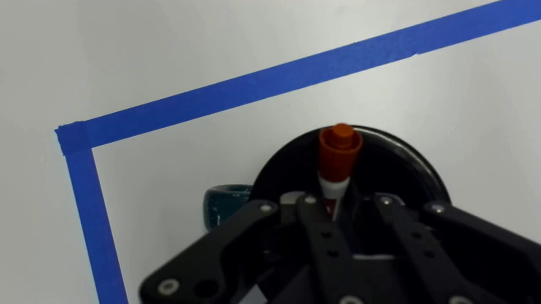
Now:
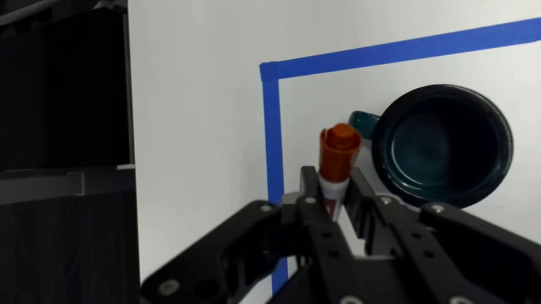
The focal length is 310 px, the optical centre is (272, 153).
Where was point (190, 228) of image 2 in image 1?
out of view
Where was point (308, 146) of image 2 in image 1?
[158, 243]
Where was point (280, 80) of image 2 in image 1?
[93, 149]
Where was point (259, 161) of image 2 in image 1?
[82, 286]
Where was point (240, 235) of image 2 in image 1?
on the gripper
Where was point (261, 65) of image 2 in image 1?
[58, 129]
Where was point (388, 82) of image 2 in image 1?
[251, 129]
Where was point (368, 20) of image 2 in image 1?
[206, 49]
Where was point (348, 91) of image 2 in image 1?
[200, 151]
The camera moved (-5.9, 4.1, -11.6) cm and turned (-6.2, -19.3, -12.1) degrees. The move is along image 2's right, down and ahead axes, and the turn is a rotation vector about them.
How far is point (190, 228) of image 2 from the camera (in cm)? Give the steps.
In image 1: out of view, so can't triangulate
Estimated depth: about 45.9 cm
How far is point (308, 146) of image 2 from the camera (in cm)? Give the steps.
In image 1: (158, 243)
Lens distortion: small
Corrected for the turn = (158, 243) rotated by (6.2, 19.3, 12.1) degrees = (256, 190)
Disparity in x = 256 - 308 = -52 px
Pixels from centre = 256 - 272 = -16 px
Depth = (focal length * move right - pixels from centre * move ahead) / disparity = (310 * (-5.9) - (-16) * (-11.6)) / (-52) = (-1829 - 185.6) / (-52) = -2014.6 / (-52) = 38.7 cm
